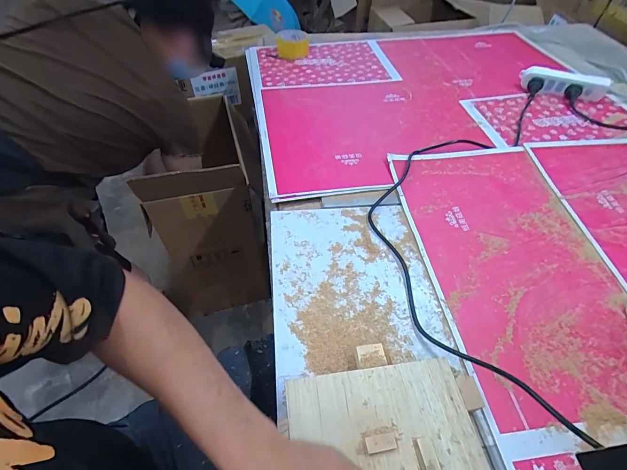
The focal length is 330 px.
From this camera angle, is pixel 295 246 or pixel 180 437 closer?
pixel 180 437

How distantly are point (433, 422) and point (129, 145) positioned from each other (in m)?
0.708

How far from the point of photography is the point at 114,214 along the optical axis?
1663 mm

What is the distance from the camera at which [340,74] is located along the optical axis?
95.2 cm

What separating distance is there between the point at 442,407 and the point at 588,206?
1.722 ft

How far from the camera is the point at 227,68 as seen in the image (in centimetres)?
128.7

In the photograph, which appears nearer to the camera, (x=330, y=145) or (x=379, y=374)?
(x=379, y=374)

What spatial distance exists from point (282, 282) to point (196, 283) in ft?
2.167

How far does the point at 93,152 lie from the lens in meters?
0.637

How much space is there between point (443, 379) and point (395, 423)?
8.3cm

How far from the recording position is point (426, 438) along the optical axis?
0.372 meters

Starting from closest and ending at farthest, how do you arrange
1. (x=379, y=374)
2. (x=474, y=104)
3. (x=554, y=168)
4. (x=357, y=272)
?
(x=379, y=374) < (x=357, y=272) < (x=554, y=168) < (x=474, y=104)

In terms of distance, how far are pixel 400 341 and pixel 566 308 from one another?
274 mm

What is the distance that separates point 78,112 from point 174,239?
413 mm

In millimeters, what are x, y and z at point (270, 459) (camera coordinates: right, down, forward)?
(-36, 187, 279)

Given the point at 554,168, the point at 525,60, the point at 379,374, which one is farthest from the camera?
the point at 525,60

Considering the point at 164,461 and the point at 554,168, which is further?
the point at 554,168

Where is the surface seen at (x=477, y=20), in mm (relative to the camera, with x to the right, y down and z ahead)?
(733, -958, 1498)

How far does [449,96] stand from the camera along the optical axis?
886 mm

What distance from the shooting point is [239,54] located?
4.295 ft

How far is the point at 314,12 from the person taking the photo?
2358 millimetres

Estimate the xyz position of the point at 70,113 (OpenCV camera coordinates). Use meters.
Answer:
(-0.432, -0.215, 0.596)

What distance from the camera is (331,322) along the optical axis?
49.4cm
